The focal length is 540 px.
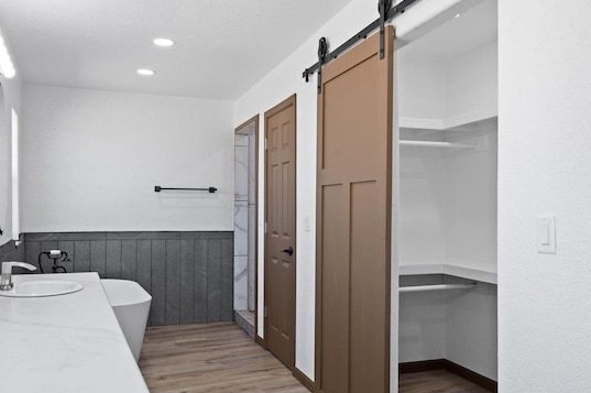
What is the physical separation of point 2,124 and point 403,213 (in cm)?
279

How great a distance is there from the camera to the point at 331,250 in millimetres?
3177

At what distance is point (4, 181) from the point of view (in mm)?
3587

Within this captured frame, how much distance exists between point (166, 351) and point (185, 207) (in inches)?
63.4

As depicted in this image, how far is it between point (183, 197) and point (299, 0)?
308 cm

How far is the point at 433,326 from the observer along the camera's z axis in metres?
4.11

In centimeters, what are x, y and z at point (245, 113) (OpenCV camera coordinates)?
(-49, -82, 538)

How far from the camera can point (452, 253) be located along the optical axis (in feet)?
13.3

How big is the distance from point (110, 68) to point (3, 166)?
136cm

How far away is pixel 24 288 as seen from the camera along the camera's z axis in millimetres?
2802

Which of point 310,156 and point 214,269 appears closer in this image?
point 310,156

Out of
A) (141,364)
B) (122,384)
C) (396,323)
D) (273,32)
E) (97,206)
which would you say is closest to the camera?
(122,384)

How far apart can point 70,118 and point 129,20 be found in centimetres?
226

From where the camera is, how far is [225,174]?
228 inches

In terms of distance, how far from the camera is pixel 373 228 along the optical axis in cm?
271

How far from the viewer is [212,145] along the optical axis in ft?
18.8

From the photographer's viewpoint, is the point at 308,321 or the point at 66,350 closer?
the point at 66,350

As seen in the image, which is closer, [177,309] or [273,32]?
[273,32]

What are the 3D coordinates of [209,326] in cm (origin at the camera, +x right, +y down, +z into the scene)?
(-89, 134, 554)

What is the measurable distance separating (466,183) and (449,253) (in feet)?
1.81

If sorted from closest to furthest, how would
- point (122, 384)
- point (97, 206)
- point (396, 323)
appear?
point (122, 384), point (396, 323), point (97, 206)

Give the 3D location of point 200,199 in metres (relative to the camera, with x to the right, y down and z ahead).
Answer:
(-1.00, 0.04, 5.70)

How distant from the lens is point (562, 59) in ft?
5.31
